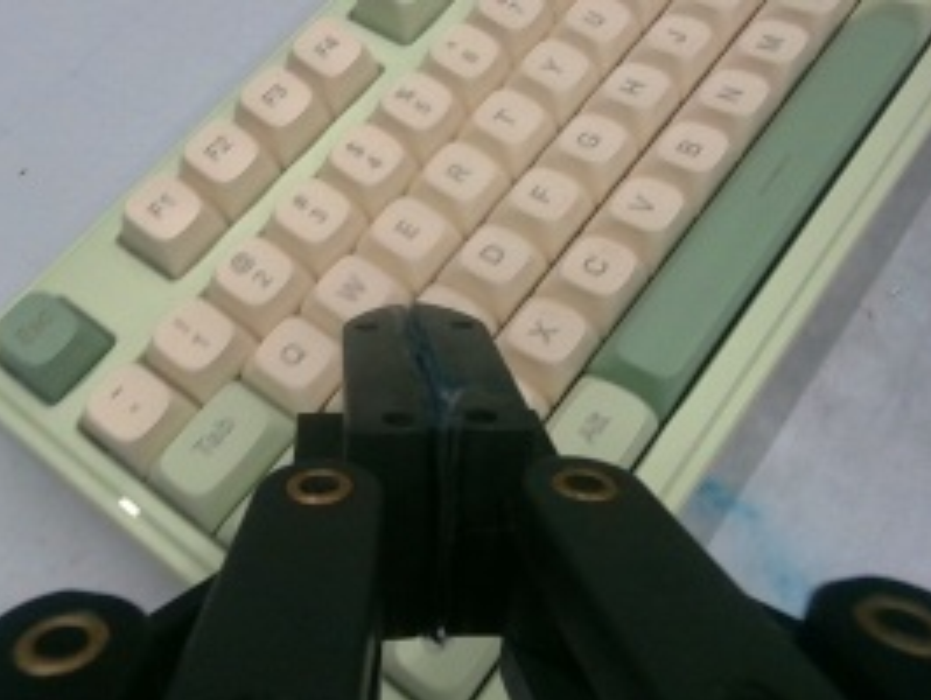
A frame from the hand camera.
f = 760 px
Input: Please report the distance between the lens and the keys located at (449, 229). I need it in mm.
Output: 165
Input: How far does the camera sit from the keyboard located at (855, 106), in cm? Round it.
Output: 17
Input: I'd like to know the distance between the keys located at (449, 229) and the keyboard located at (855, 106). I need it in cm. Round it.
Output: 9
